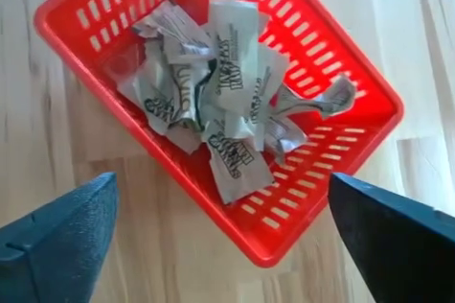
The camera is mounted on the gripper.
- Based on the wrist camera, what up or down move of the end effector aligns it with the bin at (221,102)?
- up 11 mm
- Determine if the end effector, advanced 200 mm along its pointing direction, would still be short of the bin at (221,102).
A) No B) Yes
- A
